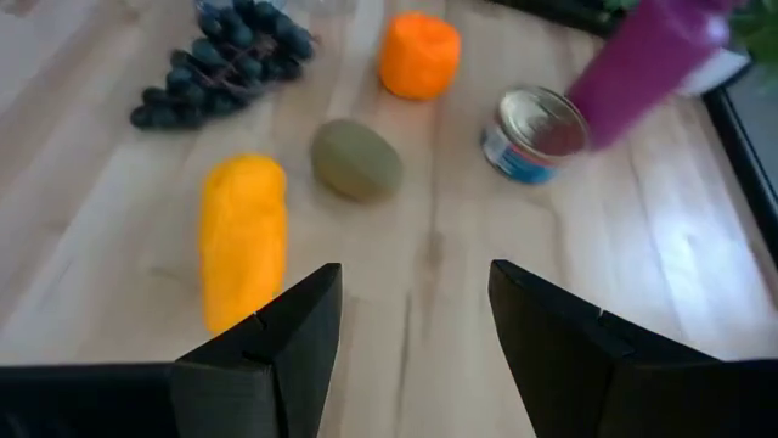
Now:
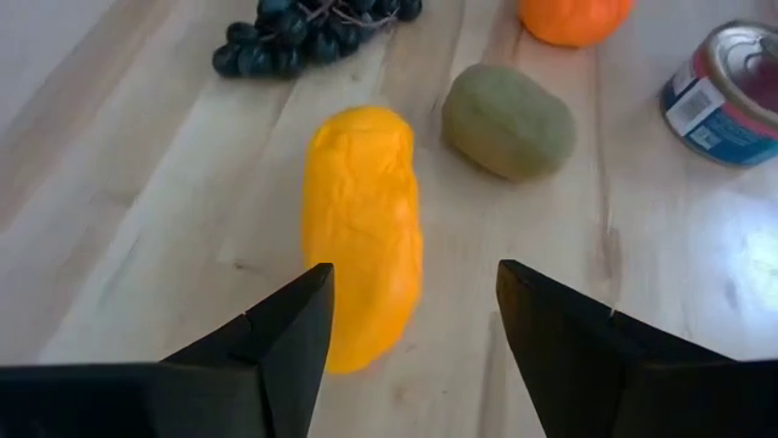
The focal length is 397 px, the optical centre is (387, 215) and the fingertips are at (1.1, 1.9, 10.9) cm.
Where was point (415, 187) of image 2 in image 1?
[282, 212]
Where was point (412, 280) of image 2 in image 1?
[273, 275]
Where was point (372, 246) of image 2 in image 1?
[244, 254]
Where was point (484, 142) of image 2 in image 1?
[338, 176]
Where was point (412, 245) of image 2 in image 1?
[275, 251]
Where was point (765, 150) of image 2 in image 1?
[540, 174]
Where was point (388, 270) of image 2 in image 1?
[254, 269]
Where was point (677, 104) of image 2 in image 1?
[487, 141]
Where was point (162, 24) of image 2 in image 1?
[85, 87]
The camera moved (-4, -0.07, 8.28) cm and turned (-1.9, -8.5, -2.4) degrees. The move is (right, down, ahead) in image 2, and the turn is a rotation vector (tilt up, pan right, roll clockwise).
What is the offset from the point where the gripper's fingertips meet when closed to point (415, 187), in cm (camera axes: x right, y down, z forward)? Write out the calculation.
Match in image 1: (282, 212)
Lens distortion: small
Corrected for the turn = (282, 212) rotated by (1.9, 8.5, 2.4) degrees = (343, 196)
Parallax in x = 343 - 415 = -72 px
Pixels from centre = 343 - 387 = -44 px
Depth = (focal length × move right - pixels from centre × move ahead) / parallax = (397 × (-4) - (-44) × 8.28) / (-72) = (-1588 - (-364.32)) / (-72) = -1223.68 / (-72) = 17.0 cm
Right of the camera = (x - centre x) × depth / focal length = (415 - 387) × 17.0 / 397 = 1.2 cm
Down from the camera = (y - centre y) × depth / focal length = (187 - 215) × 17.0 / 397 = -1.2 cm
From the fingertips = (right, down, depth) - fingertips = (1.2, -1.2, 17.0) - (1.1, 1.9, 10.9) = (0.1, -3.1, 6.1) cm
Would closing now pinch that exact spot? no
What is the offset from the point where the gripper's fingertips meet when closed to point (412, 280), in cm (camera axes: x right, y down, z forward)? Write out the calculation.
Match in image 1: (273, 275)
Lens distortion: small
Corrected for the turn = (273, 275) rotated by (1.9, 8.5, 2.4) degrees = (333, 256)
Parallax in x = 333 - 412 = -79 px
Pixels from centre = 333 - 387 = -54 px
Depth = (focal length × move right - pixels from centre × move ahead) / parallax = (397 × (-4) - (-54) × 8.28) / (-79) = (-1588 - (-447.12)) / (-79) = -1140.88 / (-79) = 14.4 cm
Right of the camera = (x - centre x) × depth / focal length = (412 - 387) × 14.4 / 397 = 0.9 cm
Down from the camera = (y - centre y) × depth / focal length = (280 - 215) × 14.4 / 397 = 2.4 cm
From the fingertips = (right, down, depth) - fingertips = (0.9, 2.4, 14.4) - (1.1, 1.9, 10.9) = (-0.2, 0.5, 3.5) cm
Would closing now pinch that exact spot? no
